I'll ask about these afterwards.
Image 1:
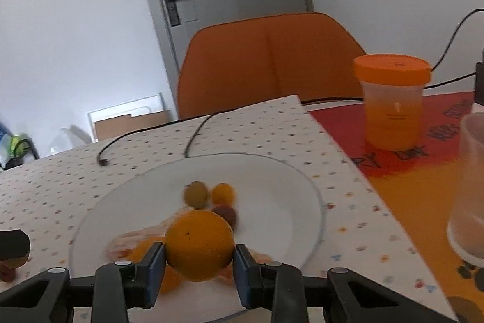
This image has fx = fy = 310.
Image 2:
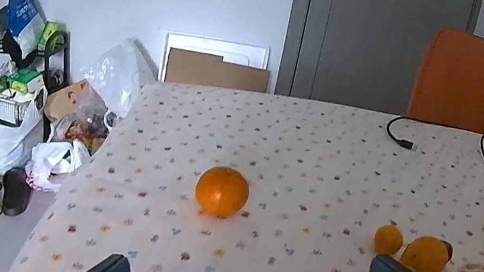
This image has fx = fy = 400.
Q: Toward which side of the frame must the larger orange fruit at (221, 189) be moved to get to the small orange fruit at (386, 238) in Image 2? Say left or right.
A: right
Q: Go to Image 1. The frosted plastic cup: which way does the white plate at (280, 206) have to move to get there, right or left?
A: right
